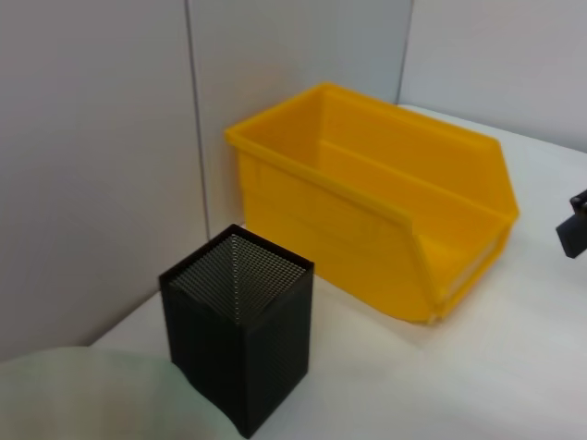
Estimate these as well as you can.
Prompt: I want to know how far the spot at pixel (332, 340) is from the camera.
Response: 452 millimeters

Prompt: Is the spot at pixel (495, 109) in excess of 500 millimeters from the lens? Return a boolean.
Response: true

Prompt: Distance from camera to the spot at pixel (185, 325): does it exceed 540 millimeters? Return a boolean.
Response: false

Prompt: Distance of the spot at pixel (29, 345) from the lens?
Response: 388 millimeters

Prompt: What depth would a depth sensor at the camera report for the spot at pixel (44, 136)?
Response: 339 millimeters

Prompt: Depth comparison between the spot at pixel (74, 189) and the spot at pixel (311, 257): which is farther?
Response: the spot at pixel (311, 257)

